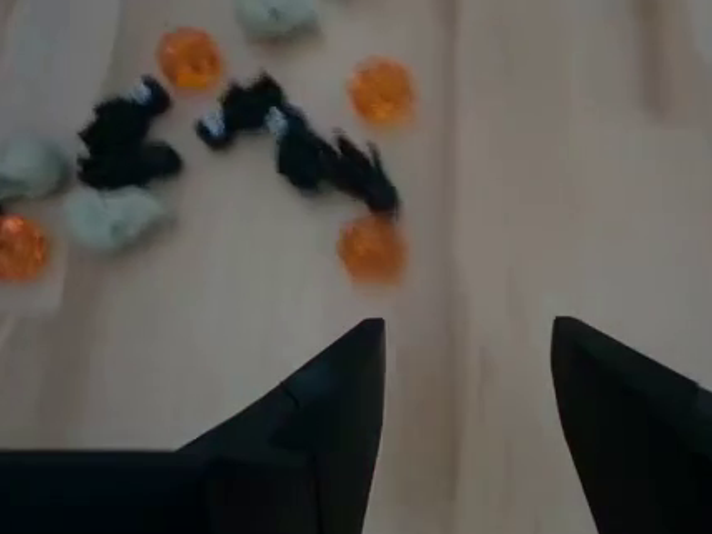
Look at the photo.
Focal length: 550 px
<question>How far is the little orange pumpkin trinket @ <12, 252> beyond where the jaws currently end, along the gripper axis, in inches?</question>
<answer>Approximately 3.2 in.</answer>
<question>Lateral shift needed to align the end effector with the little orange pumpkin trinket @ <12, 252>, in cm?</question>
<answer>Looks like 14.9 cm to the left.</answer>
